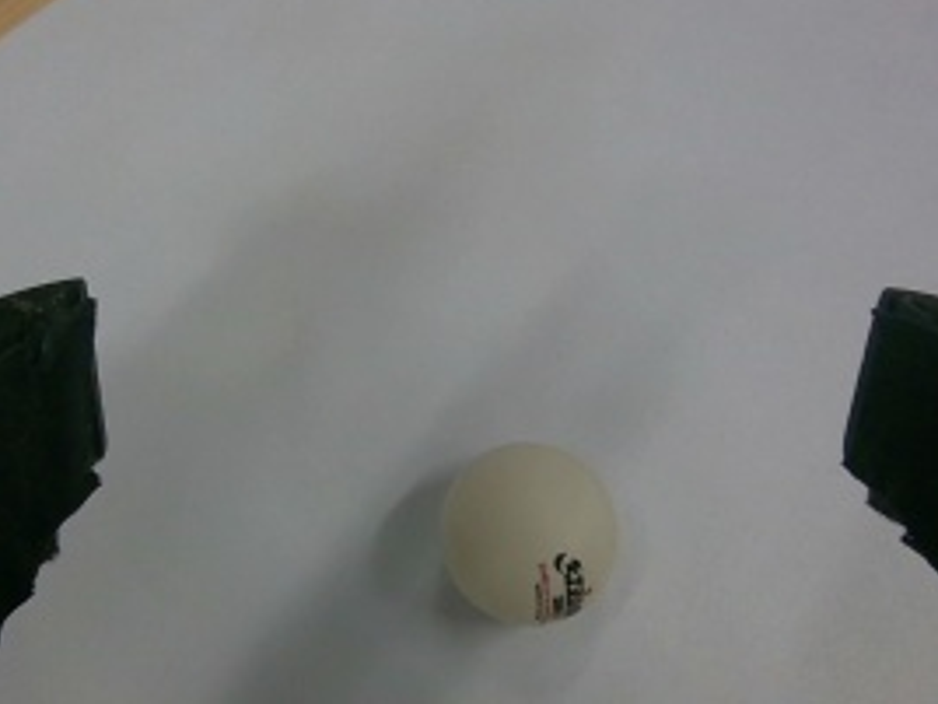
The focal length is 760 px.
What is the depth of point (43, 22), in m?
0.270
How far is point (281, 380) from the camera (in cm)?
21.1
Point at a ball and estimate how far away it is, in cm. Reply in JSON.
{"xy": [530, 534], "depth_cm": 15.7}
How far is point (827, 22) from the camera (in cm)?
26.8
